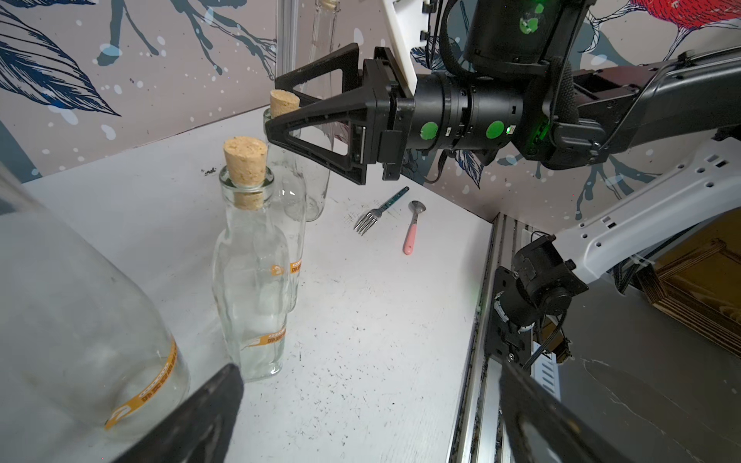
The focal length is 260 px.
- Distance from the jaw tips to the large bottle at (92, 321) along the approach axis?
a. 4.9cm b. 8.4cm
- a
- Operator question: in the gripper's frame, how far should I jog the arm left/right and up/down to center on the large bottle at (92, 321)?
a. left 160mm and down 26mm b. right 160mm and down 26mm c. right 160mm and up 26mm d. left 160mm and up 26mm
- a
